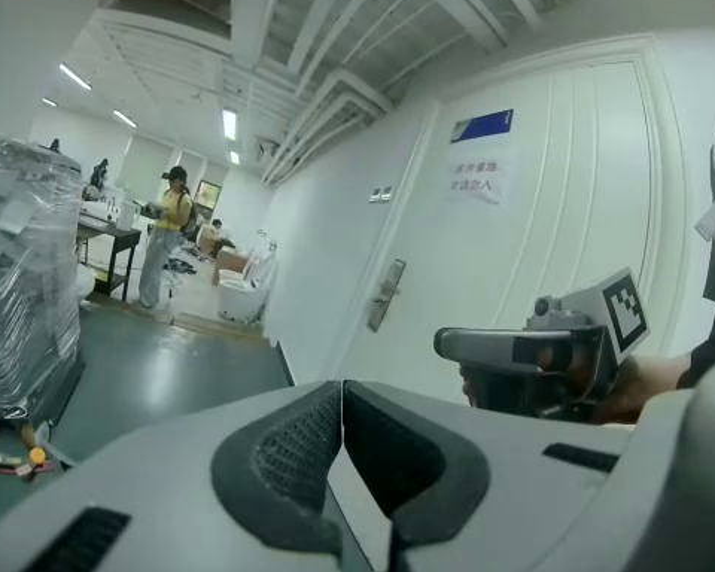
Camera-to-pixel 373,90 range? Reply in plain English.
Pixel 373,90 has a depth from the camera of 4.3 feet.
Estimate the camera's range to pixel 422,370. Reply in plain English.
The camera is separated from pixel 422,370 by 2.6 feet.
Is it pixel 450,103 or pixel 166,248 that's closer to the camera? Reply in plain English.
In the depth comparison of pixel 450,103 and pixel 166,248, the closer one is pixel 450,103.
In this picture, how far from the camera is pixel 364,61? Reply in plain English.
The camera is separated from pixel 364,61 by 4.0 feet.
Roughly how far is pixel 256,325 from pixel 373,90 in the actual scene? Reply in plain English.
Pixel 256,325 and pixel 373,90 sit about 9.5 feet from each other.
Depth ordering question: pixel 166,355 in front of pixel 256,325 relative to the camera? Write 1 for yes and 0 for no.
1
